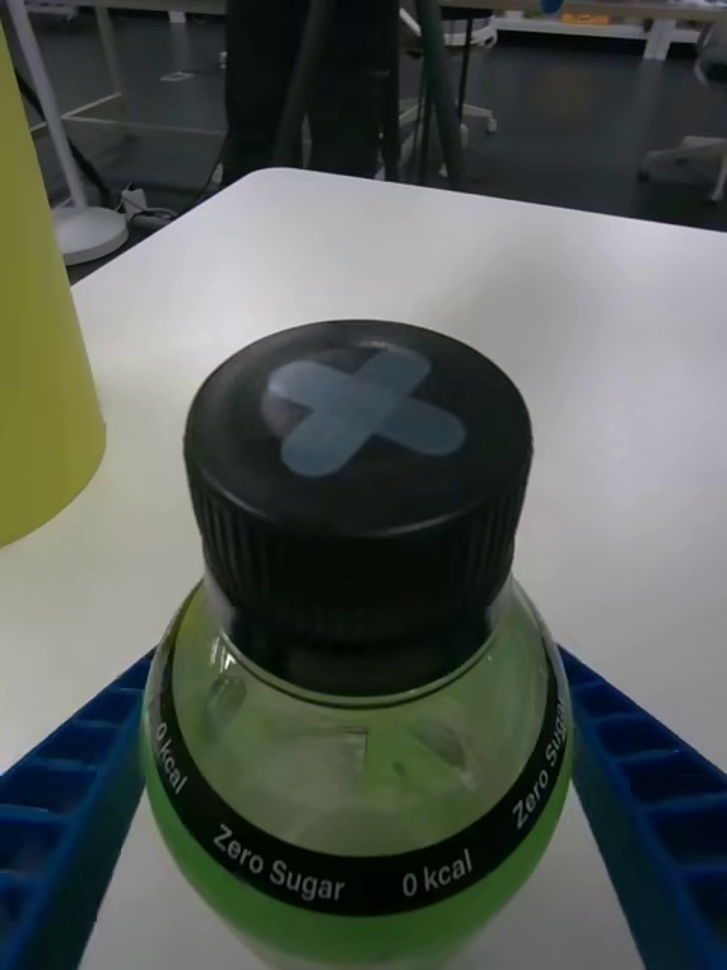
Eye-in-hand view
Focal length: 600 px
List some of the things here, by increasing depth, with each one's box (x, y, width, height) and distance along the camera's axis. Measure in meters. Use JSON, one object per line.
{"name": "yellow cylinder", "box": [0, 27, 105, 520], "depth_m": 0.296}
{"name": "white lamp stand", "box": [8, 0, 121, 265], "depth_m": 2.227}

